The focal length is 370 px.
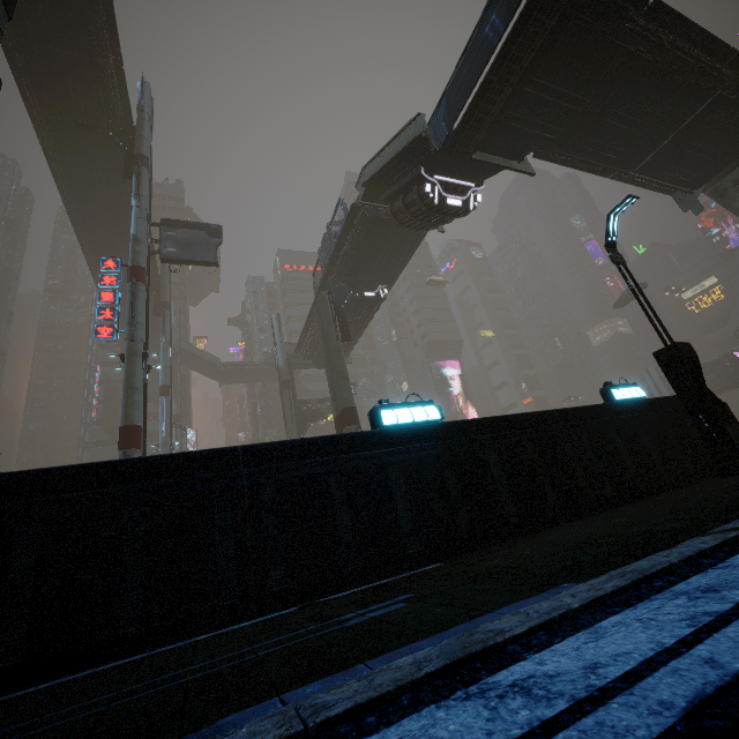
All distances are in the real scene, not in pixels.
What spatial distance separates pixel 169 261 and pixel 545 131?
2113cm

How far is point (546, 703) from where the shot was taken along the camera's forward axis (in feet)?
3.69

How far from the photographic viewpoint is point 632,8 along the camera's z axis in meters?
12.2

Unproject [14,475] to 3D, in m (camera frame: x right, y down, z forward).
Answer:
(-3.82, 1.14, 3.98)

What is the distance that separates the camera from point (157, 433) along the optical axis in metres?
53.8

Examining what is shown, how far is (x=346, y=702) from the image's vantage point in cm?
141

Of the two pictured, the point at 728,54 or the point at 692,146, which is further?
the point at 692,146

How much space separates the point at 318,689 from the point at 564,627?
118 cm

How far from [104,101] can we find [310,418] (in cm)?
2823

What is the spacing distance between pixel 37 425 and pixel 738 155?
10029 cm

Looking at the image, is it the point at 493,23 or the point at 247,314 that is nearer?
the point at 493,23

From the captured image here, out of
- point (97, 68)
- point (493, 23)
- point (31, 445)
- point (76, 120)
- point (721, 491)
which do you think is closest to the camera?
point (721, 491)

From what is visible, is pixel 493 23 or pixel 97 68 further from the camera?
pixel 97 68

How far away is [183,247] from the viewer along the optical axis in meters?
23.1

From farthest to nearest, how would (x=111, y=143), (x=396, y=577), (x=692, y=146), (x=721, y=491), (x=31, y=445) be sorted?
(x=31, y=445)
(x=111, y=143)
(x=692, y=146)
(x=721, y=491)
(x=396, y=577)

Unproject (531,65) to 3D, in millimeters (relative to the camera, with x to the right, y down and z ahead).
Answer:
(5471, -10261, 12461)

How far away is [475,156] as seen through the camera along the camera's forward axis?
15602 mm

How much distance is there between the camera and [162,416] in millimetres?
31375

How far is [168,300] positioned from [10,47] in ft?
63.1

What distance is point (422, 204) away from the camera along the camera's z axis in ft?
57.8

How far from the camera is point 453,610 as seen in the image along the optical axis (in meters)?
2.46

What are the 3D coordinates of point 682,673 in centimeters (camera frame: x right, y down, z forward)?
(94, 92, 111)

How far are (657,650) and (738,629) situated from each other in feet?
0.98
